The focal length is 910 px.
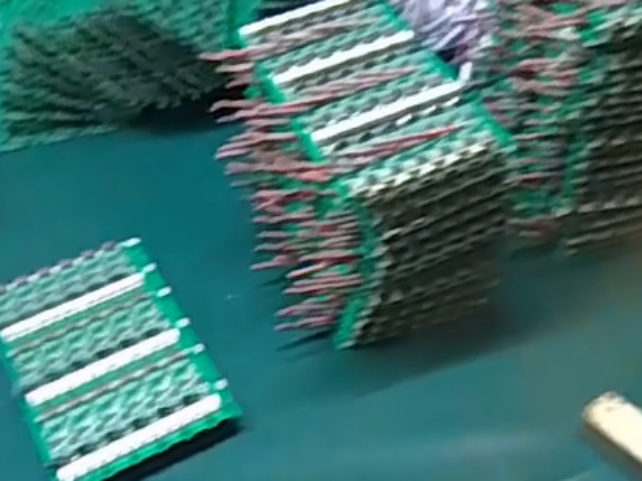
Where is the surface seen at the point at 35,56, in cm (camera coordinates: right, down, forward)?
(-23.3, -15.0, 74.2)

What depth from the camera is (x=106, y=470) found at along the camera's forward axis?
0.522 metres

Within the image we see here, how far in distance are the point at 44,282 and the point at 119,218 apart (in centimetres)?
8.7

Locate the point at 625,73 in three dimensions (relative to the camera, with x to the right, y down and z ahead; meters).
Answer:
(0.190, -0.104, 0.559)

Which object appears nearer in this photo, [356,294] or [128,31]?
[356,294]

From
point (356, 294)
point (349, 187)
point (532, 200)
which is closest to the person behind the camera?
point (349, 187)

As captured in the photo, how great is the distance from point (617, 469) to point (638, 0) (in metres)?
0.278

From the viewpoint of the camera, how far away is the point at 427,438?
22.21 inches

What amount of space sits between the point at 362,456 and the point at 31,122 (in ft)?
1.383

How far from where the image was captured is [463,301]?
601 millimetres

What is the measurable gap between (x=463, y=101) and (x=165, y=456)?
276 mm

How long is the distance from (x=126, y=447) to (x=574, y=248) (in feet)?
1.088

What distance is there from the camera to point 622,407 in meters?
0.522

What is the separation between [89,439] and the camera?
1.756 ft

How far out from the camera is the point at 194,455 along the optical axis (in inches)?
21.49

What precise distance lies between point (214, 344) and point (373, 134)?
0.172m

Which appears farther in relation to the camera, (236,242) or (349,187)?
(236,242)

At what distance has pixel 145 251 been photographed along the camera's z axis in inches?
25.91

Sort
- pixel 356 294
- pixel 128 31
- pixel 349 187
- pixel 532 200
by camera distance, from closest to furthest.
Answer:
1. pixel 349 187
2. pixel 356 294
3. pixel 532 200
4. pixel 128 31

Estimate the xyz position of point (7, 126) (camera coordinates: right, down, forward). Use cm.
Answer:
(-26.7, -9.7, 77.8)

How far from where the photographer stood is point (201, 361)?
0.577m

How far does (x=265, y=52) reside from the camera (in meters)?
0.600

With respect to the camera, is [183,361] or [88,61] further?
[88,61]
